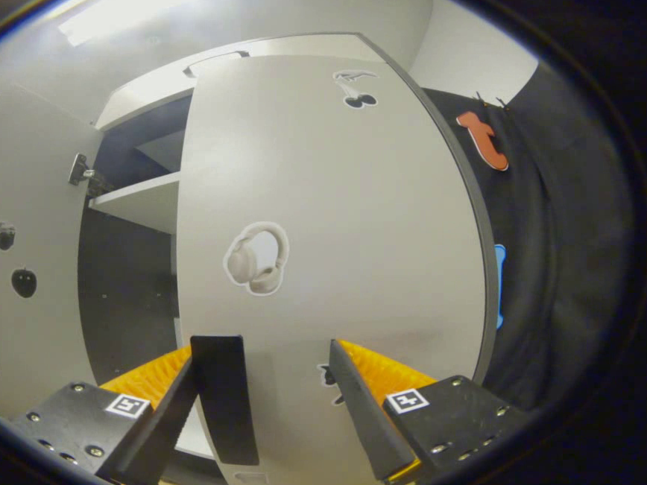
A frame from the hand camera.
Of the dark handle at pixel (223, 400) and pixel (231, 225), which is a longer way from the camera? Pixel (231, 225)
Would pixel (385, 77) be farther from the viewpoint than pixel (339, 240)? (Y/N) Y
How far away from the viewer does pixel (212, 419) sit (centimetres)? A rough figure will do. 10 cm
How far from the camera would you say pixel (93, 104) is (centimetres)? A rough figure will do. 20 cm
Find the distance between pixel (95, 278) and the dark handle at pixel (223, 400). (Unit: centimetres) A rough figure will do. 29 cm
Looking at this photo, is pixel (394, 343) or pixel (95, 278) farther from where the picture was taken? Pixel (95, 278)
Distance from pixel (385, 77) to pixel (231, 225) (centimetres)? A rough figure will do. 27 cm
how far away is pixel (212, 419) from pixel (339, 240)
(Unit: centimetres) A rough figure will do. 17 cm
